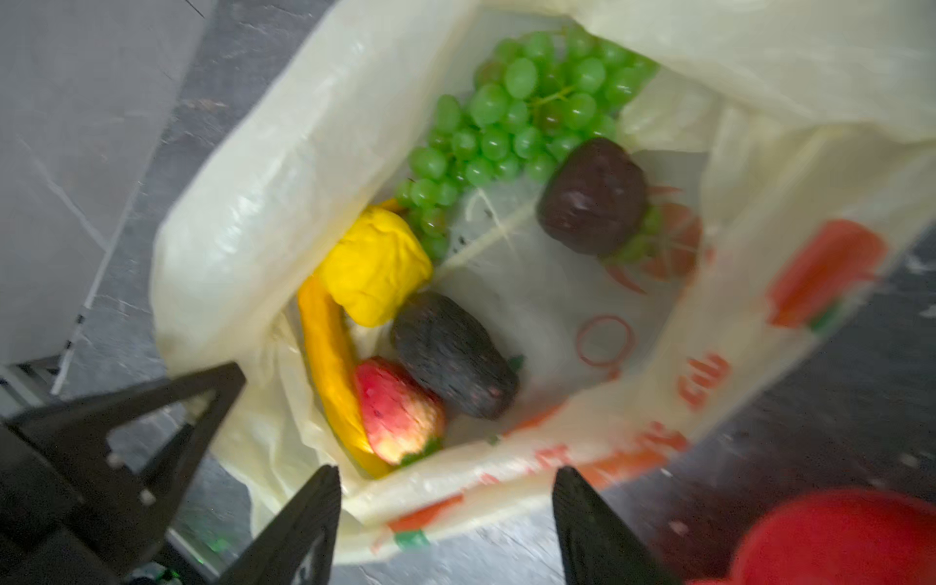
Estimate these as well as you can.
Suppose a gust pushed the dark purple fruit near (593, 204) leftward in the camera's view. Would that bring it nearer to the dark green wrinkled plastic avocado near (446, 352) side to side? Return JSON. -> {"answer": "yes"}
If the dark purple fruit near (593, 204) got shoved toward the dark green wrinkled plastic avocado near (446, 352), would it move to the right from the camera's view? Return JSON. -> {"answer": "no"}
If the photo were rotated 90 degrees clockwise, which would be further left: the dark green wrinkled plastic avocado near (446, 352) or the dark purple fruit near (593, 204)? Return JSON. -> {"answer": "the dark green wrinkled plastic avocado"}
